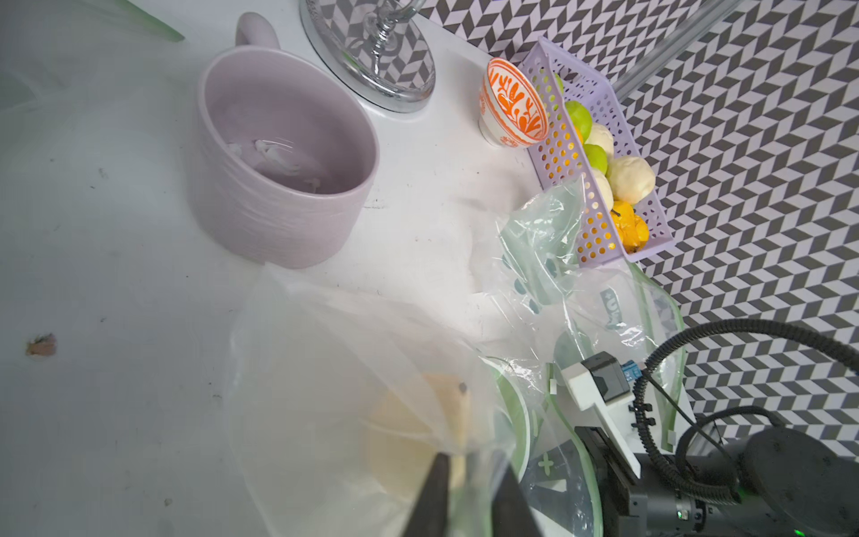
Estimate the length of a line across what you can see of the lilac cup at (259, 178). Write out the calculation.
Actual size ≈ 12.3 cm
Endpoints: (217, 241), (329, 76)
Size in the image = √((329 − 217)² + (241 − 76)²) = 199 px
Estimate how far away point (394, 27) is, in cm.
34.2
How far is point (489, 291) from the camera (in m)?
0.348
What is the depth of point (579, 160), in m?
0.419
